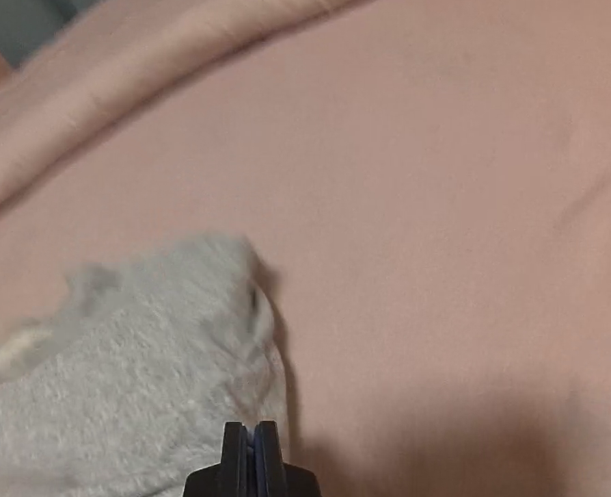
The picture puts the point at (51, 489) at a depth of 164 mm.
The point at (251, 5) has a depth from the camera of 422 mm.
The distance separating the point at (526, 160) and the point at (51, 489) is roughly 320 mm.
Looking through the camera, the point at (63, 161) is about 474 mm away.
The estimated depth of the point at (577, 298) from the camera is 160 mm.
